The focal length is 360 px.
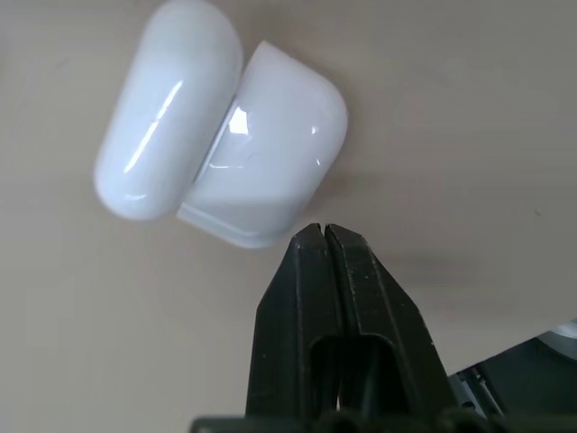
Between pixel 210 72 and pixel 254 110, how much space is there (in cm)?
1.4

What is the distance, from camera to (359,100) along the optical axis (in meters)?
0.091

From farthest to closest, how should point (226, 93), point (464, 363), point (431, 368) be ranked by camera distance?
point (464, 363) → point (226, 93) → point (431, 368)

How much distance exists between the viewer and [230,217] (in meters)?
0.091

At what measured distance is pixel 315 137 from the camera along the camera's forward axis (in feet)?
0.281

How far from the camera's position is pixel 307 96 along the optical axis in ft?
0.276

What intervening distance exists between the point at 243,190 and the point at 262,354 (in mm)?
43

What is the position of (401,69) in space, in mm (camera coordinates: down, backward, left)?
(-38, -89, -29)

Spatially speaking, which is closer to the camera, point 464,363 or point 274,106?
point 274,106

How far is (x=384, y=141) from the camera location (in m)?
0.095

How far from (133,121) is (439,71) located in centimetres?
7.6

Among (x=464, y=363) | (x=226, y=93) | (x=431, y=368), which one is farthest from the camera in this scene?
(x=464, y=363)

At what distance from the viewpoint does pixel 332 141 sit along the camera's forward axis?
8.7 cm

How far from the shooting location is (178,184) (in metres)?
0.083

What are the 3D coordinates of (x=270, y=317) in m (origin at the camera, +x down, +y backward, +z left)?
(0.018, -0.064, 0.003)

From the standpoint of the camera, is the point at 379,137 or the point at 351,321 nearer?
the point at 351,321

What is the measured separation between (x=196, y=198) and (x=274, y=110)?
0.096ft

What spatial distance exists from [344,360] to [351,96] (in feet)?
0.208

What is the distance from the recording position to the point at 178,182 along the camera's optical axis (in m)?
0.083

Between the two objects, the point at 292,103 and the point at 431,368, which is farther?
the point at 292,103

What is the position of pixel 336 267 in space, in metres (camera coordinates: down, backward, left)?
(0.010, -0.076, -0.010)

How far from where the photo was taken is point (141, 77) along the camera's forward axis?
71mm

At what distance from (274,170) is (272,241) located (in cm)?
1.8
